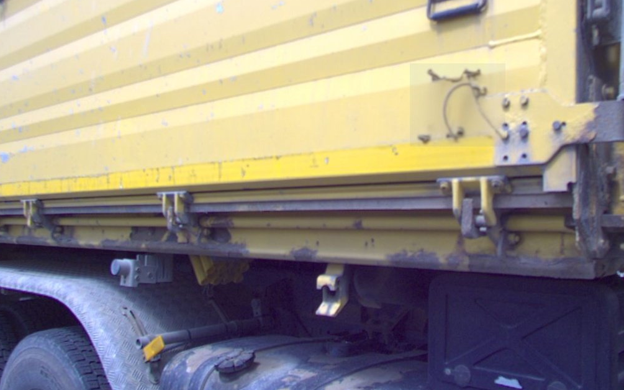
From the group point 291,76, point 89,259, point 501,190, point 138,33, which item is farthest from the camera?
point 89,259

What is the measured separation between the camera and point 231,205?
5.25 feet

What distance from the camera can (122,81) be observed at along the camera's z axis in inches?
67.0

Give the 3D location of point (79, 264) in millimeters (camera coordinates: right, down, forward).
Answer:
(-1040, 301, 2815)

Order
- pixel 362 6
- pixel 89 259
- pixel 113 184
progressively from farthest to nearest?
pixel 89 259 > pixel 113 184 > pixel 362 6

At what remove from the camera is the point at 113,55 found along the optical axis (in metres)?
1.73

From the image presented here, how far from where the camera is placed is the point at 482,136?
153cm

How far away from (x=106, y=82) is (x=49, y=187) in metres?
0.87

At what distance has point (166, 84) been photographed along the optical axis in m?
2.03

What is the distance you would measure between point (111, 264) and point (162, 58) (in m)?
1.52

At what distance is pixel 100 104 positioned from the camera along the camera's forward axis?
180cm

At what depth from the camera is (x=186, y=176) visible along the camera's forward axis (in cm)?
168

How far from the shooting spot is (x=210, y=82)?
6.51 feet

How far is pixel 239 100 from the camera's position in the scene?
1953mm

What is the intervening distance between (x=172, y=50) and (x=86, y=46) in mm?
346

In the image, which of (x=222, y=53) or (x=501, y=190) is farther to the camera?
(x=222, y=53)

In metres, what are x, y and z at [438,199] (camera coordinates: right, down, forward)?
(0.30, 0.01, 1.48)

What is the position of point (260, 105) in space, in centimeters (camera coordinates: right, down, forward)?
(-16, -27, 193)

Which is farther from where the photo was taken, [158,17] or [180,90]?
[180,90]

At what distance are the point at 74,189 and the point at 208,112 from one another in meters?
0.80

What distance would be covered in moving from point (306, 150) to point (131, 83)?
1.69ft

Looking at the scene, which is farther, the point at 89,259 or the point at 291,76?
the point at 89,259

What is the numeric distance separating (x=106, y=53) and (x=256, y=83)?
0.43 meters
